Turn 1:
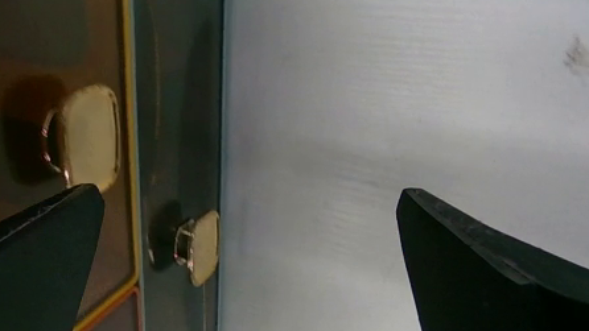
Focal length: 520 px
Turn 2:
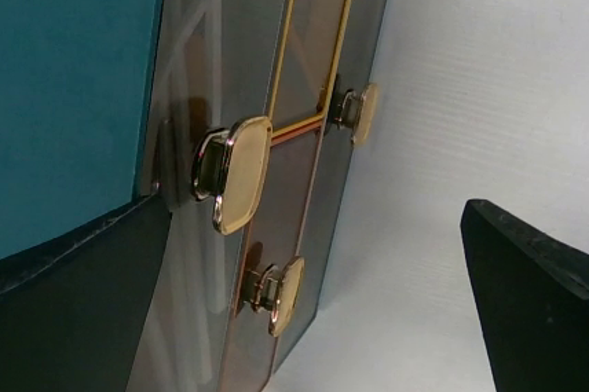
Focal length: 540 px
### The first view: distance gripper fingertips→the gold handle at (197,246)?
Distance is 12.5 cm.

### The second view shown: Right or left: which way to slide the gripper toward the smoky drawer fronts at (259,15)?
Left!

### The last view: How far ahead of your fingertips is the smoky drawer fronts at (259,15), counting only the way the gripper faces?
6.6 cm forward.

